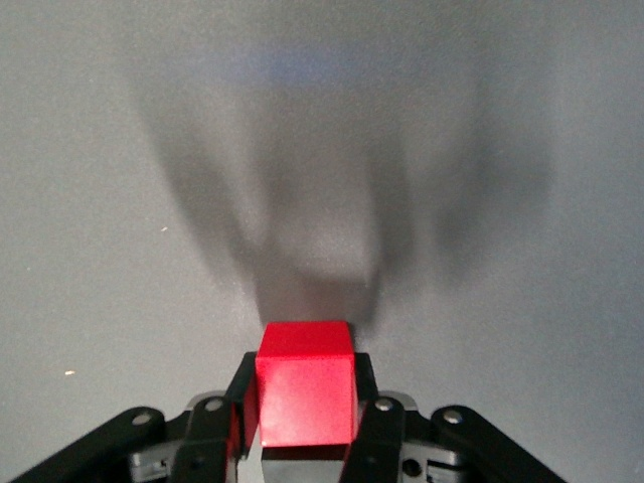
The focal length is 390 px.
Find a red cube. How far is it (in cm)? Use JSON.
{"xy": [305, 362], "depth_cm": 13.9}
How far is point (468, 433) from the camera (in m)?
0.10
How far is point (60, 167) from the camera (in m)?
0.14
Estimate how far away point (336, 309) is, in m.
0.16
